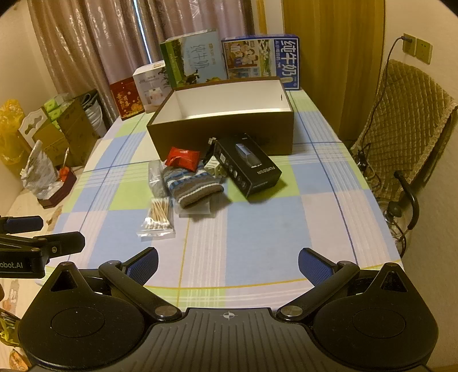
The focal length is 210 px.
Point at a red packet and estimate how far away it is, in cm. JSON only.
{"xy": [179, 158], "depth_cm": 43.8}
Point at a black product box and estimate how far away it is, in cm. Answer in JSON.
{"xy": [247, 164], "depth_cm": 40.3}
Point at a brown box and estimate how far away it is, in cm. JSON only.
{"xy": [255, 106], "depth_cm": 65.9}
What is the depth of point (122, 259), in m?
0.37
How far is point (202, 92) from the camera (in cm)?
62.9
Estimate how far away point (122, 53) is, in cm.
127.6
